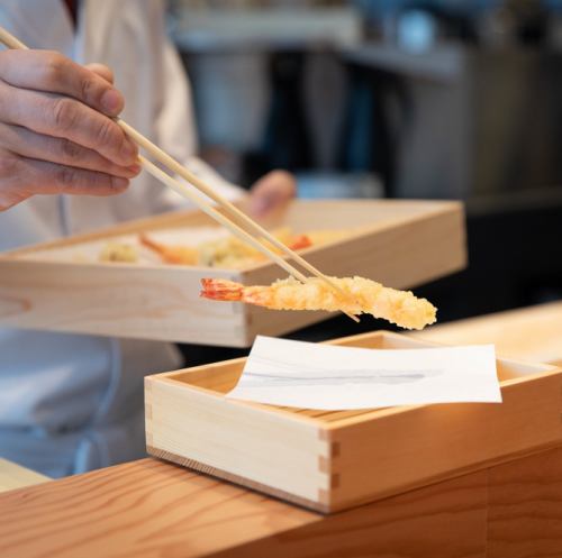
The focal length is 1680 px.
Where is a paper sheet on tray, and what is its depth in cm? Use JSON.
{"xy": [364, 375], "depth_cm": 94.4}
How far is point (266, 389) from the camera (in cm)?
92.1
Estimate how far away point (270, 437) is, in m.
0.873
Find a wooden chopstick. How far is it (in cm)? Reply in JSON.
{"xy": [219, 199], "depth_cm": 97.2}
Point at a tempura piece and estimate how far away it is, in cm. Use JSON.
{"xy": [329, 298], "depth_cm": 93.1}
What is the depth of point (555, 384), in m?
0.920
